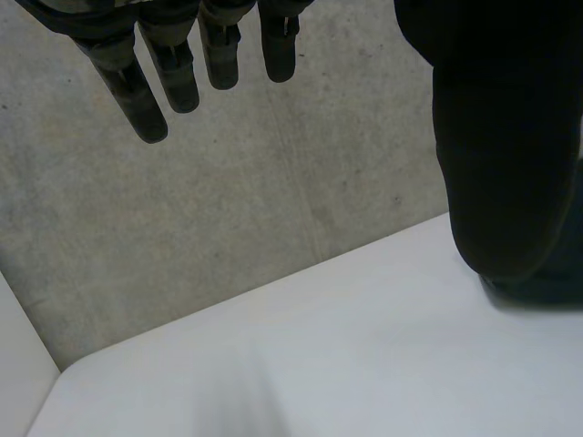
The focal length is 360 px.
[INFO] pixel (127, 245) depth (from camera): 68.4 centimeters
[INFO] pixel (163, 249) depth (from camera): 70.4 centimeters
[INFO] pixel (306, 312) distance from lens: 63.1 centimeters
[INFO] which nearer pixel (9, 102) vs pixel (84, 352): pixel (9, 102)
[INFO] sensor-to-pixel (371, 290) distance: 63.1 centimeters
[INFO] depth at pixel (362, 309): 58.7 centimeters
